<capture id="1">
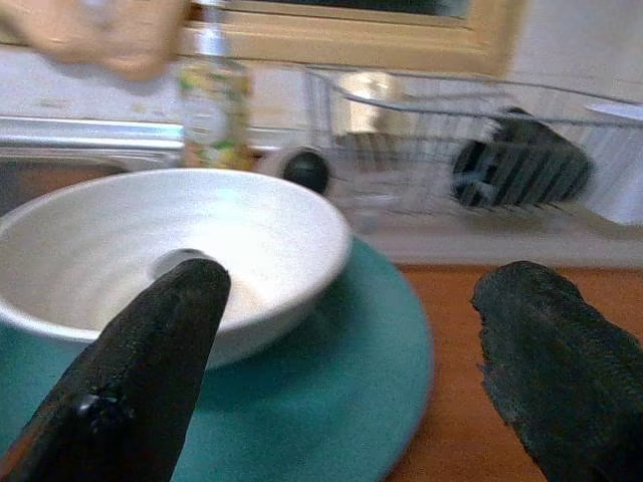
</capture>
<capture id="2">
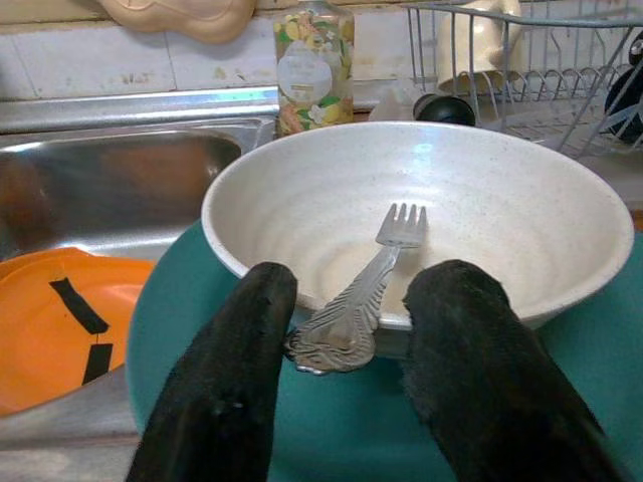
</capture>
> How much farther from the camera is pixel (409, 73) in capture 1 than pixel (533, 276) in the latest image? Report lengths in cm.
41.1 cm
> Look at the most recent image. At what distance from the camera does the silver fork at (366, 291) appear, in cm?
11.8 cm
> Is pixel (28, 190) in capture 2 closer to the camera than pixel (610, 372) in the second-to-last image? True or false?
false
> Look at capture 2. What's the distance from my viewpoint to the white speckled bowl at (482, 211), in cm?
21.2 cm
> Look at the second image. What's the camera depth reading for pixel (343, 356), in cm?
9.3 cm
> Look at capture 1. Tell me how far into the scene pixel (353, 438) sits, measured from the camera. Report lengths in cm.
15.7 cm
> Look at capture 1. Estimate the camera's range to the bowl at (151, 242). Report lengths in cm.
25.6 cm
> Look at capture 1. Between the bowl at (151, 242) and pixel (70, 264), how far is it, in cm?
5.1 cm
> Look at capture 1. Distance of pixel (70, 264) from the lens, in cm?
21.2 cm
